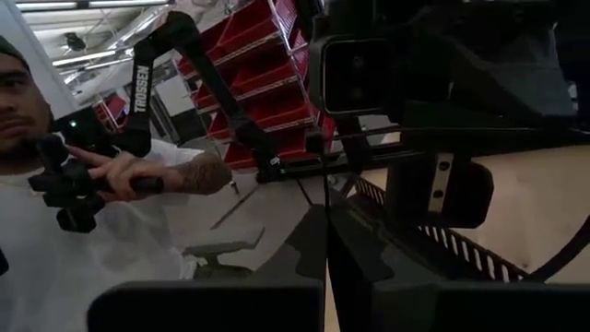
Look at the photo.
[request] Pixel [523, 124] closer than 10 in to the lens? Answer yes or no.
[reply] Yes
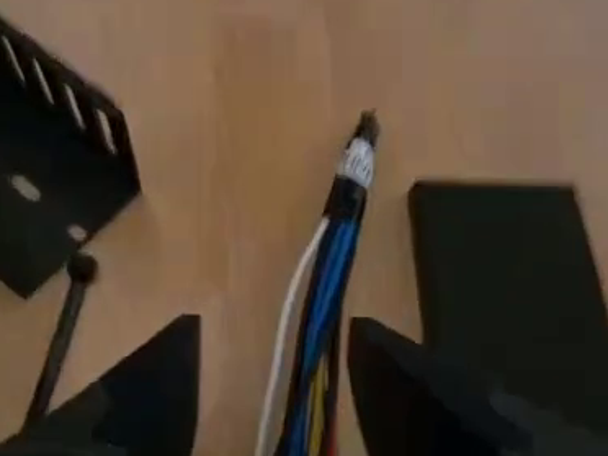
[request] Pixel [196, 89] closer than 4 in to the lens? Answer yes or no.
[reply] No
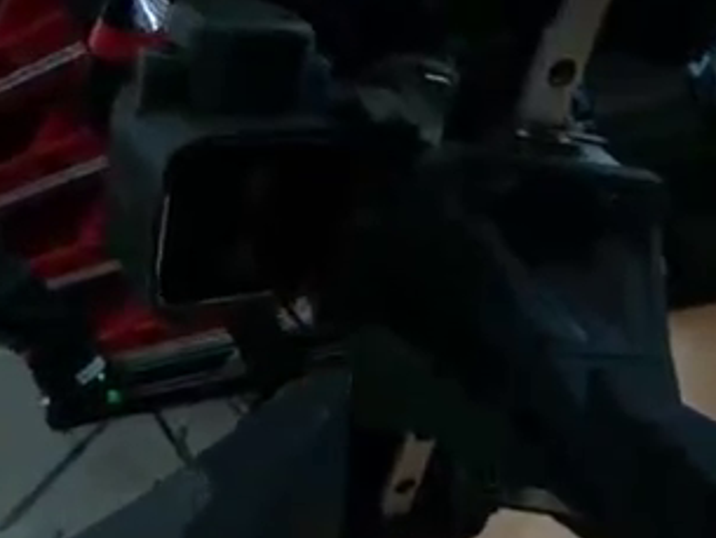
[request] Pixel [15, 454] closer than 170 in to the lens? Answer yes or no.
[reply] Yes
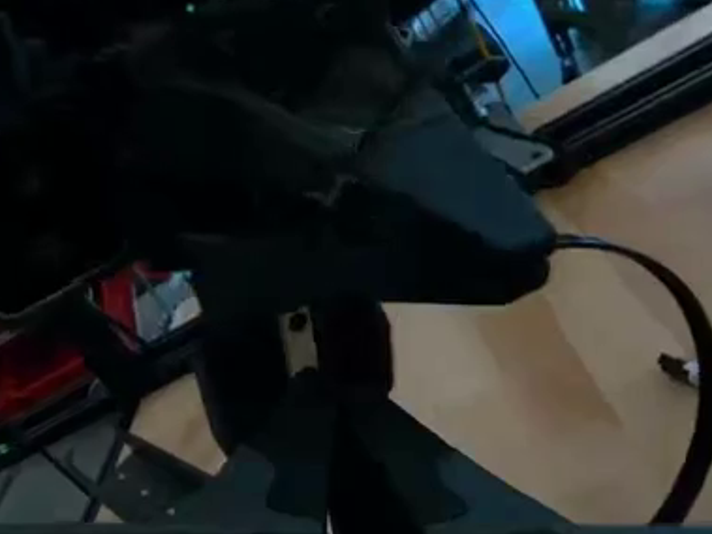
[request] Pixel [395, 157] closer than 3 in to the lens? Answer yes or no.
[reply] No
